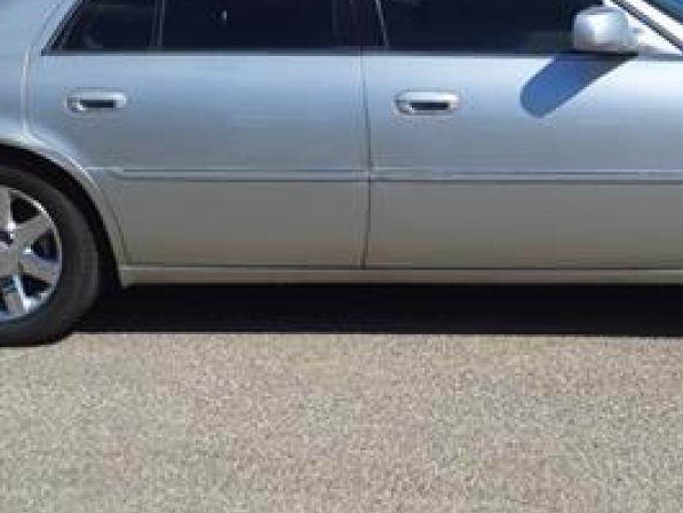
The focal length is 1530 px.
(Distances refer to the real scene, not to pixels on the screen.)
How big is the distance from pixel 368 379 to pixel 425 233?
0.54 metres

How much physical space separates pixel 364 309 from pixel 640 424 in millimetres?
1537

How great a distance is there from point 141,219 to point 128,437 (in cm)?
99

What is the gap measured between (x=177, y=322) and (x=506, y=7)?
1702 millimetres

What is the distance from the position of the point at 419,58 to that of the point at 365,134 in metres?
0.31

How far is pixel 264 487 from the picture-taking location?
4.17 metres

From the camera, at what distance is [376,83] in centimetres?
507

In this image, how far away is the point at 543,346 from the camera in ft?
16.9

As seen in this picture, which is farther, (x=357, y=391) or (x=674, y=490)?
(x=357, y=391)

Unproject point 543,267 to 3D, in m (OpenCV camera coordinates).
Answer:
(0.68, 0.04, 5.11)

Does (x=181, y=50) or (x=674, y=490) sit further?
(x=181, y=50)

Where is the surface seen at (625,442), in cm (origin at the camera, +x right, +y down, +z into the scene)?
(80, 52, 431)

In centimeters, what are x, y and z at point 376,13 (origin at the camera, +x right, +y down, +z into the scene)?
(12, -82, 517)

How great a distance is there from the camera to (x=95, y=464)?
4.41 m

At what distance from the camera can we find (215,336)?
218 inches

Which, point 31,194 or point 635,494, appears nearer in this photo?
point 635,494

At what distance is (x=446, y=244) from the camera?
5140mm

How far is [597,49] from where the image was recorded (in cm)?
481

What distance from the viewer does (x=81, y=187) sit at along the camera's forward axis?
211 inches

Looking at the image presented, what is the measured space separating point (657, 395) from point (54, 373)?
2.00 meters

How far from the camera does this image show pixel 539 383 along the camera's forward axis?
190 inches
